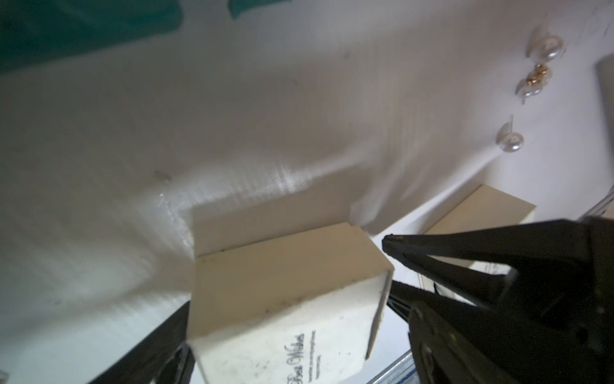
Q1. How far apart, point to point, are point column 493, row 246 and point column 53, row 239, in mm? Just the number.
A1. 178

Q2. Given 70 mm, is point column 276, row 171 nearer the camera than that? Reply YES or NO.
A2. NO

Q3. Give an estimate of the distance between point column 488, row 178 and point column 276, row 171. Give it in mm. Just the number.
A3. 186

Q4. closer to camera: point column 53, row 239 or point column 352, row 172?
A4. point column 53, row 239

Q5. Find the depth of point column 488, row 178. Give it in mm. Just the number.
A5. 179

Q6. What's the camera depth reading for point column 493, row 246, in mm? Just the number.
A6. 104

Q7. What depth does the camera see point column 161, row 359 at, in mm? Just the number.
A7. 69

